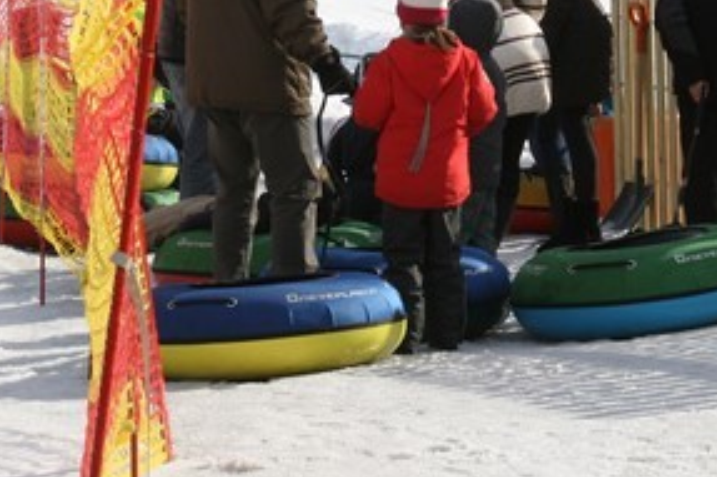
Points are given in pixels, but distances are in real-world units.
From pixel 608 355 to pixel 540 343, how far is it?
635 millimetres

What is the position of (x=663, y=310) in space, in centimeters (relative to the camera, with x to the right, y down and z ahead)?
(116, 28, 977)

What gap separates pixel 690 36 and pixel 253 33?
265cm

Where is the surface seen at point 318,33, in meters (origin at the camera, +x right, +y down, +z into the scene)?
(-0.14, -0.73, 9.24)

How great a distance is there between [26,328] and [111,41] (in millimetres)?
2533

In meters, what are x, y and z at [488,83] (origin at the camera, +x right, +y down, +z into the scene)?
(0.49, -0.58, 9.68)

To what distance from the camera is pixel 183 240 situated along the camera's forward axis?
35.2 feet

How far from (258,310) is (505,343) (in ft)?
4.84

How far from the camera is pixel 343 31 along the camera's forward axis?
1788 cm

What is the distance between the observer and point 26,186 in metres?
11.9

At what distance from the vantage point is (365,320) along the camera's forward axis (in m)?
9.09

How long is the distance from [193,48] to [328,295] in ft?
3.58

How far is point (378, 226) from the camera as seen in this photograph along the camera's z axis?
35.8 ft

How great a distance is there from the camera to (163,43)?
11.1 metres

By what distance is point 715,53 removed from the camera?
11.1 m

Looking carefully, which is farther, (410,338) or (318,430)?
(410,338)

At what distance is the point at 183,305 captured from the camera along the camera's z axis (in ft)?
29.4

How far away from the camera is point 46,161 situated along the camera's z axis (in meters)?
11.2

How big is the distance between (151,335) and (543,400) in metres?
1.62
